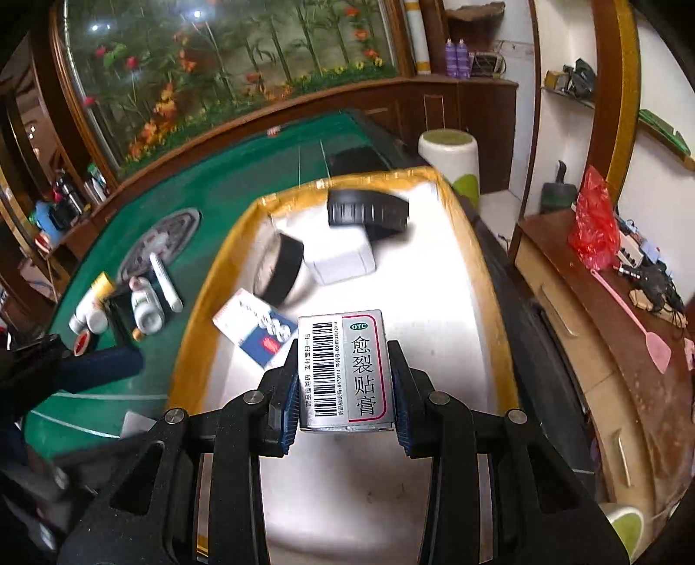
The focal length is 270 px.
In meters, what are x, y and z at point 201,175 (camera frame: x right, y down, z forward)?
(-0.344, -0.262, 0.544)

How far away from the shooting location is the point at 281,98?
42.33 inches

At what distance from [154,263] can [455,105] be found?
140.1 cm

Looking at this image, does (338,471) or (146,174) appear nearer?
(338,471)

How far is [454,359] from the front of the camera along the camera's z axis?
5.69 inches

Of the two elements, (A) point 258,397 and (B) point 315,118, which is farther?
(B) point 315,118

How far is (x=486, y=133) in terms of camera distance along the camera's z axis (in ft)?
3.750

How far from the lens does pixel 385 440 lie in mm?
127

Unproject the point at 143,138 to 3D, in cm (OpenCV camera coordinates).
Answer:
(-111.5, -80.6, 101.1)

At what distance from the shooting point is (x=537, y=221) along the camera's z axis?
76.3cm

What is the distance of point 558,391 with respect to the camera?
4.78 inches

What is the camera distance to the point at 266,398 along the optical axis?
0.261 feet

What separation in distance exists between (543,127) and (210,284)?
1249 mm

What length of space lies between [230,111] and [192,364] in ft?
4.596

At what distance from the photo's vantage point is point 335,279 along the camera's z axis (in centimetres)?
21.1

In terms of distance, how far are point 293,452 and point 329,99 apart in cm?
136.6

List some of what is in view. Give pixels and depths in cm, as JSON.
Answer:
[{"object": "charger", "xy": [341, 261], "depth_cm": 19.9}, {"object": "yellow-rimmed tray", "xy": [474, 244], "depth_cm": 14.9}, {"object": "green table", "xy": [243, 178], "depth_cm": 44.0}]

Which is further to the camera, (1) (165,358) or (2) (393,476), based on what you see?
(1) (165,358)
